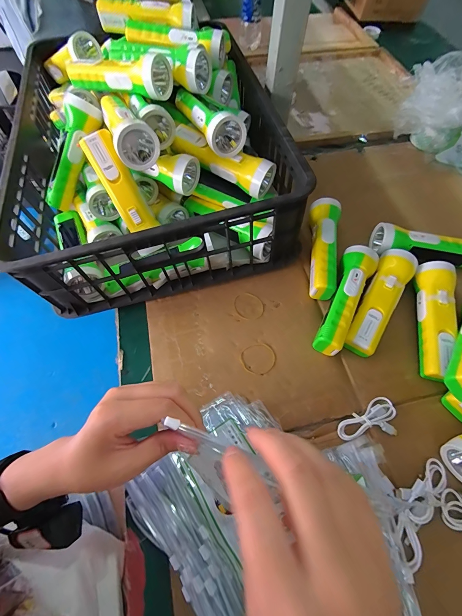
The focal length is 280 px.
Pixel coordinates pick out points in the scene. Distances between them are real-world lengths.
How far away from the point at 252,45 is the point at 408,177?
0.63 metres

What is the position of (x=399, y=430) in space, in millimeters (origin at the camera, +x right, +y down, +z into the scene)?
(208, 151, 351)

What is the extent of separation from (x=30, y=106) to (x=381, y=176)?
67.3 centimetres

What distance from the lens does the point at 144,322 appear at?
1.404 feet

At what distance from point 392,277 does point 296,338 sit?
163 mm

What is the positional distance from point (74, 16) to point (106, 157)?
735 millimetres

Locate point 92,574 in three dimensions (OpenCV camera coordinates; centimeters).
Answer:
(-16.4, 31.6, 33.8)

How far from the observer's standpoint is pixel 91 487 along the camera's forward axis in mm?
225

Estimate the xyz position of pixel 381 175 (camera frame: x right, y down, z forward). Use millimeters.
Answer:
(313, -276, 594)

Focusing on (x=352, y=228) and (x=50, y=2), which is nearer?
(x=352, y=228)

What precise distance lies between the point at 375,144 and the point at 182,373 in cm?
63.5

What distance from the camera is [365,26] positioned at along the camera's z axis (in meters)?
0.91

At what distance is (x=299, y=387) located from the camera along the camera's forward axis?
0.37m

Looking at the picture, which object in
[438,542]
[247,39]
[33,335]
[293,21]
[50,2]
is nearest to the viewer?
[438,542]

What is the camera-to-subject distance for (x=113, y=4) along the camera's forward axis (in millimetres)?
484

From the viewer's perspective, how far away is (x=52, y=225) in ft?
1.59

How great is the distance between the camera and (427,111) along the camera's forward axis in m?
0.56

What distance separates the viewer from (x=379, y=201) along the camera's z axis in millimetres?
583

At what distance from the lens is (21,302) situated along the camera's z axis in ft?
4.18

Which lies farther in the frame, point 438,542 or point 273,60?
point 273,60

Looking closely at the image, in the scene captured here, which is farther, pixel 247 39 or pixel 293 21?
pixel 247 39

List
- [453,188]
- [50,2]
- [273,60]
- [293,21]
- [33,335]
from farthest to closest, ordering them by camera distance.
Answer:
1. [33,335]
2. [50,2]
3. [453,188]
4. [273,60]
5. [293,21]

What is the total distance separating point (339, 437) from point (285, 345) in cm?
12.9
